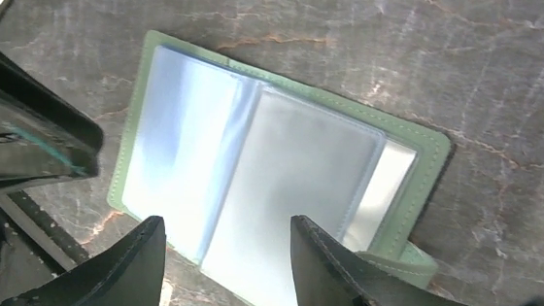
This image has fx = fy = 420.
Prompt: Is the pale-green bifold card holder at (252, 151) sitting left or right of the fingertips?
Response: right

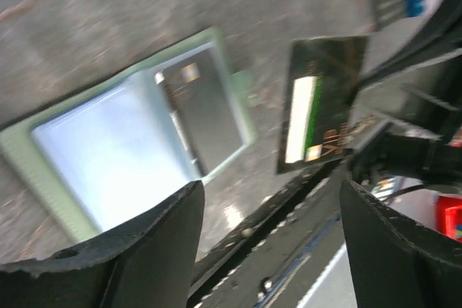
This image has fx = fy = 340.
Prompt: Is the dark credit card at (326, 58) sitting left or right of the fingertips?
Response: right

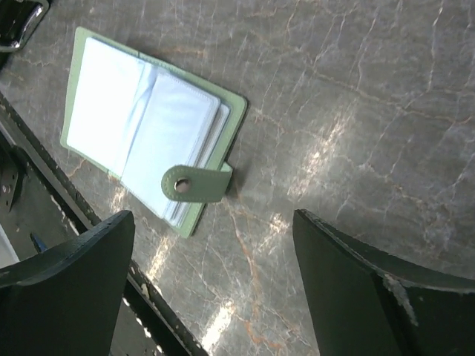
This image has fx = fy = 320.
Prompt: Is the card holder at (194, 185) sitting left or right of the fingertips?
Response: left

